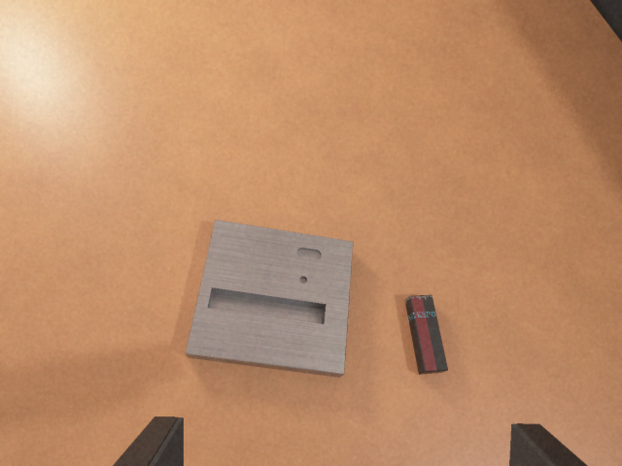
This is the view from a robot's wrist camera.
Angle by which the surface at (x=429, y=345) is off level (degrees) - 0 deg
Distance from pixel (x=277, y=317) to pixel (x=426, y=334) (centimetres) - 10.9 cm
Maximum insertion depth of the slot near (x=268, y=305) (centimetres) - 1.4 cm
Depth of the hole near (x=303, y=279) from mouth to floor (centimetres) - 0.4 cm
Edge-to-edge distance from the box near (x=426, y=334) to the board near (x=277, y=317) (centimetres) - 4.6 cm
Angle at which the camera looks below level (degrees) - 63 deg
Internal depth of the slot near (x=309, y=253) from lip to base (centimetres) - 0.3 cm
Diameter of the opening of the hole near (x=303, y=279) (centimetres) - 0.6 cm
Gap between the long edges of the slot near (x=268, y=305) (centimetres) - 1.5 cm
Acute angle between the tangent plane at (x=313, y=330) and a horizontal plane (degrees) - 0 deg
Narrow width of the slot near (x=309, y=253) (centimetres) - 0.9 cm
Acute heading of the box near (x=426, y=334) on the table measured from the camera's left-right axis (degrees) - 84 deg
